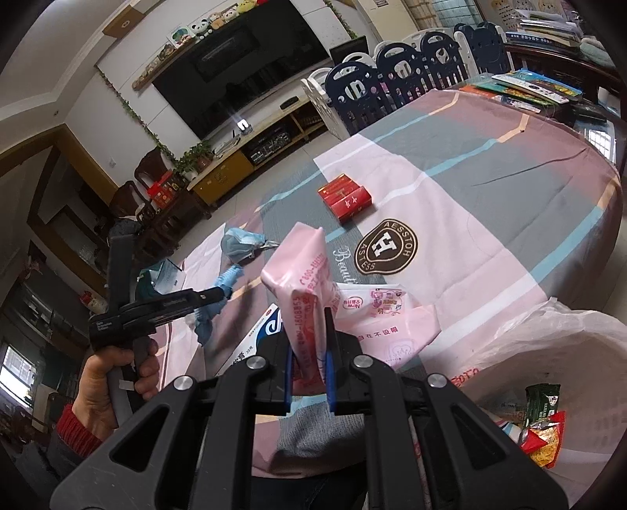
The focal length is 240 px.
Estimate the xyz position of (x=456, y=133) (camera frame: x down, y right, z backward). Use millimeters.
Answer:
(-214, 260, -333)

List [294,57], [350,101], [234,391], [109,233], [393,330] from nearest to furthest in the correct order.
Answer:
1. [234,391]
2. [393,330]
3. [350,101]
4. [294,57]
5. [109,233]

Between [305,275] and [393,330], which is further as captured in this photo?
[393,330]

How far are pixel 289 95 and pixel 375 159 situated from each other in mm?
2358

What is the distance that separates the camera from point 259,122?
2.298 m

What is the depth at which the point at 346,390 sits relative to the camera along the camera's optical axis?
68mm

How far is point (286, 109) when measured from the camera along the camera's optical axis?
2015 mm

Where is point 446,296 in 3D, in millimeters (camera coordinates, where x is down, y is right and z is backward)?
(39, 126, -196)

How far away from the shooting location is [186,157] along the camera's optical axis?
2048 millimetres

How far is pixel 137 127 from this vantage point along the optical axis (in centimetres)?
194.7

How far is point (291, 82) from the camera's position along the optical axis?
2.085m

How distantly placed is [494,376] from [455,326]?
5.9cm

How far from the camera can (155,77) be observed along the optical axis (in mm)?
1621

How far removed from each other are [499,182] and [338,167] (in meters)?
0.313

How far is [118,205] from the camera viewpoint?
228.1 cm

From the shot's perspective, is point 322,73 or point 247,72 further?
point 247,72

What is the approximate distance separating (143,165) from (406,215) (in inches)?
119.02
